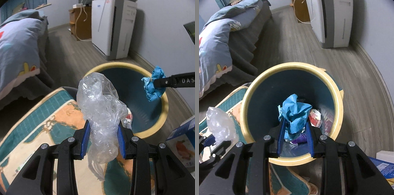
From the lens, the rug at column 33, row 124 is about 0.211 m away.
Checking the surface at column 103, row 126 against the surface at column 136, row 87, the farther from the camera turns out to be the surface at column 136, row 87.
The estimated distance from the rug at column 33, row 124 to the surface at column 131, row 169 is 0.277 m.
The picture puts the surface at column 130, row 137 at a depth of 0.076 m.
